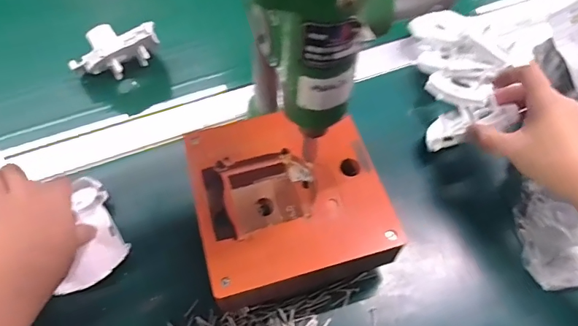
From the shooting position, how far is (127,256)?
390 millimetres

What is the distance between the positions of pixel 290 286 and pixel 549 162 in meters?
0.23

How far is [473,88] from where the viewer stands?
46.7cm

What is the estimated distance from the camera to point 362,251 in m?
0.33

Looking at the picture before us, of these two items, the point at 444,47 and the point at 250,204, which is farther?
the point at 444,47

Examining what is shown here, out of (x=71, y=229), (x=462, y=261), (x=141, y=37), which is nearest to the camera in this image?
(x=71, y=229)

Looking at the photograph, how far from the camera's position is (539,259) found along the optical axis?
1.242 ft

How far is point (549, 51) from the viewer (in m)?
0.48

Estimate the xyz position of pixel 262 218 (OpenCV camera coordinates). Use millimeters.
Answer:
(-23, 48, 381)

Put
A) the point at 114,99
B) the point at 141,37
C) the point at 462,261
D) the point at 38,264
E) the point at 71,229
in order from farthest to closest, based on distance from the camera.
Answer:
the point at 114,99
the point at 141,37
the point at 462,261
the point at 71,229
the point at 38,264

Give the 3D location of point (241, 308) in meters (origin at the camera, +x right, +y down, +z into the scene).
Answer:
(-0.041, 0.125, 0.371)

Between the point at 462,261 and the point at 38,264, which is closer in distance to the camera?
the point at 38,264

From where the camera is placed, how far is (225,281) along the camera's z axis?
31.8 cm

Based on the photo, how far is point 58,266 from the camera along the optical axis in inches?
12.11

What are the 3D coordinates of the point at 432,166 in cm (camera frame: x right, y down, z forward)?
(14.9, 0.3, 45.0)

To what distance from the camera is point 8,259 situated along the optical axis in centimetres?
28.3

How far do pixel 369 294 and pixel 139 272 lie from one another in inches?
8.08

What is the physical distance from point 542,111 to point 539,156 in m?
0.04

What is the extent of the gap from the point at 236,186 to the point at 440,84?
0.24 metres

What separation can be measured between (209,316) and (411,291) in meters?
0.18

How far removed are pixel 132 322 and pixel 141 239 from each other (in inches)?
2.86

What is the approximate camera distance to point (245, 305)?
373 millimetres

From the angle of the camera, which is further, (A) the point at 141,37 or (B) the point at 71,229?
(A) the point at 141,37
